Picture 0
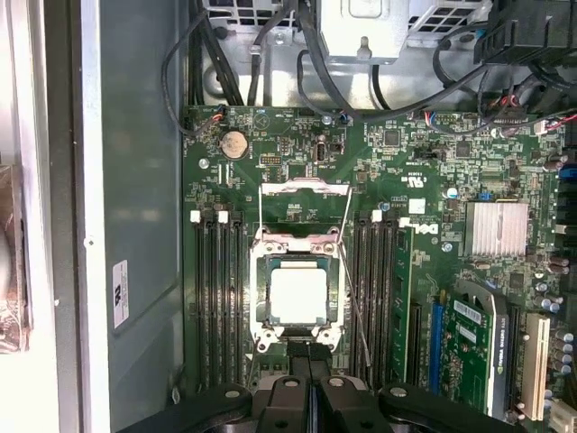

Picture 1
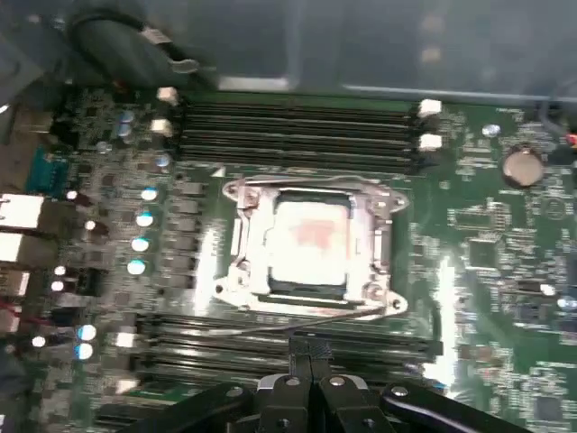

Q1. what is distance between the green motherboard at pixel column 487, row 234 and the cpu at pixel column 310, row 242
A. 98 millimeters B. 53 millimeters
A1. A

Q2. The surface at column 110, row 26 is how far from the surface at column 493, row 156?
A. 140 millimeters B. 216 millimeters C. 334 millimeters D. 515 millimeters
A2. B

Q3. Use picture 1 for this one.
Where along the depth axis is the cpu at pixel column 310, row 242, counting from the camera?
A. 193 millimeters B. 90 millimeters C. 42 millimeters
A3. A

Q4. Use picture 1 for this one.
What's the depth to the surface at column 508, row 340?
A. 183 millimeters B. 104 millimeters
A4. A

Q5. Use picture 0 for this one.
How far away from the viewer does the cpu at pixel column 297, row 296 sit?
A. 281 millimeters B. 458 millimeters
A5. A

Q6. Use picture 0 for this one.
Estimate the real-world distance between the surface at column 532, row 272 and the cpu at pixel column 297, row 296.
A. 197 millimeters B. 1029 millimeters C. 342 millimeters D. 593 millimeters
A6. A

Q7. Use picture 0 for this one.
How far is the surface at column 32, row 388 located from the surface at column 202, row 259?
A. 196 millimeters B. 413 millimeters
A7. A

